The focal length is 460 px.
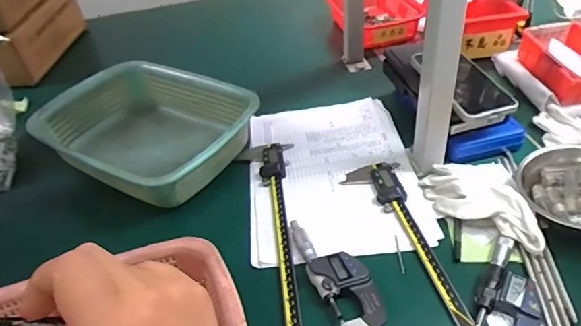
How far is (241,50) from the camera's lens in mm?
1204

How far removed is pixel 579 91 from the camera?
0.675 m

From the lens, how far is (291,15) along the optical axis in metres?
1.236

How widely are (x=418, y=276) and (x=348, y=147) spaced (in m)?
0.226

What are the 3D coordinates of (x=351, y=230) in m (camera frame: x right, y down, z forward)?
(0.071, 0.078, 0.539)

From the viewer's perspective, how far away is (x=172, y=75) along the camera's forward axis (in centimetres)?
69.9

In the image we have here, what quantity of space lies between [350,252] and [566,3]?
2.657 feet

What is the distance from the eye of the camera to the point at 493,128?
609 mm

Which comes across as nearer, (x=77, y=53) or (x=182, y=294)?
(x=182, y=294)

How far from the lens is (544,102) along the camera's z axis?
0.664 metres

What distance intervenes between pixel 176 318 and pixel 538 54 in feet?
2.296

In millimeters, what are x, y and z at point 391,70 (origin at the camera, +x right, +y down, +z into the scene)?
(156, -143, 715)

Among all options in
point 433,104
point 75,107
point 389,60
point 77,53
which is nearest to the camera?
point 433,104

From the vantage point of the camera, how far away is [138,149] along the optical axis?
67.4 centimetres

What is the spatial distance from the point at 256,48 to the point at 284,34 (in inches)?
3.59

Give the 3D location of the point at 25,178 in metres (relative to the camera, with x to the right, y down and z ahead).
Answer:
(-0.367, 0.021, 0.645)

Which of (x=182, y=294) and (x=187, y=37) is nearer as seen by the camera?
(x=182, y=294)

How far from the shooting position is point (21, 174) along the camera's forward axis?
2.121 feet

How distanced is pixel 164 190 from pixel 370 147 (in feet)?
0.943

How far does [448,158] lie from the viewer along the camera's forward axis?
0.604 m

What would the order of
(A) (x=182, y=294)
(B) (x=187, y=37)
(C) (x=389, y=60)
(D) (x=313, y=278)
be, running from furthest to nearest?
1. (B) (x=187, y=37)
2. (C) (x=389, y=60)
3. (D) (x=313, y=278)
4. (A) (x=182, y=294)

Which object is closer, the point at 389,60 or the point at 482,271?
the point at 482,271

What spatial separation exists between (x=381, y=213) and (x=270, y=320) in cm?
19.2
